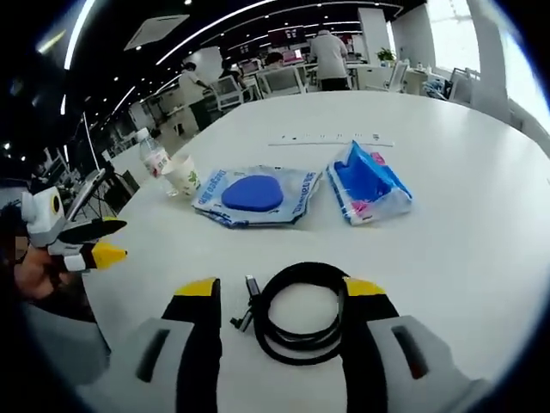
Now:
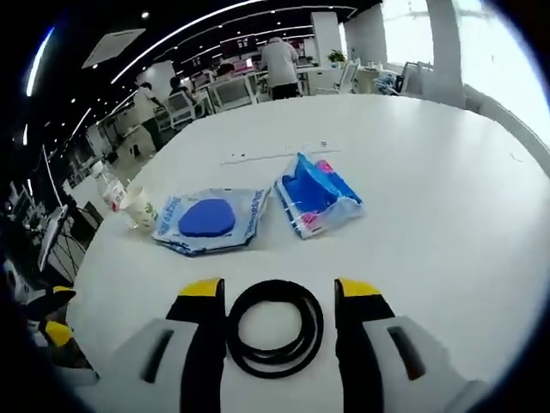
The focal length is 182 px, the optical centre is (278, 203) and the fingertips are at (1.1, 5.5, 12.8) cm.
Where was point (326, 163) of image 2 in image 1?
[379, 155]
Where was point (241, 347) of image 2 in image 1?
[270, 328]
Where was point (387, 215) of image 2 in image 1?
[434, 215]
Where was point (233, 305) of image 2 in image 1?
[267, 283]
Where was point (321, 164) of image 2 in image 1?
[374, 156]
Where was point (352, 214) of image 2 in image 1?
[402, 209]
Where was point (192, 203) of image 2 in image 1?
[238, 177]
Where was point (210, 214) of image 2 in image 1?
[256, 189]
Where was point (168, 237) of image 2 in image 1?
[208, 206]
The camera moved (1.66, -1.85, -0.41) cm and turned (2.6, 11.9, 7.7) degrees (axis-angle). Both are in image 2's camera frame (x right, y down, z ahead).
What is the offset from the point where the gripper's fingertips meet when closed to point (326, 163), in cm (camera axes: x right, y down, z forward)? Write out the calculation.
In image 1: (379, 155)
Lens distortion: too large to triangulate
Depth by eye ≈ 31.5 cm
Right of the camera ≈ 8.8 cm
Down from the camera ≈ -7.3 cm
From the fingertips = (right, down, depth) − fingertips = (8.8, -7.3, 31.5) − (1.1, 5.5, 12.8) = (7.7, -12.8, 18.7) cm
Is that point where the fingertips would close? no
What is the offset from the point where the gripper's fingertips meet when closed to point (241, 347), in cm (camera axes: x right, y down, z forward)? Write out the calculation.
In image 1: (270, 328)
Lens distortion: too large to triangulate
Depth by eye ≈ 13.7 cm
Right of the camera ≈ -3.6 cm
Down from the camera ≈ 14.3 cm
From the fingertips = (right, down, depth) − fingertips = (-3.6, 14.3, 13.7) − (1.1, 5.5, 12.8) = (-4.7, 8.8, 0.9) cm
Is that point where the fingertips would close? no
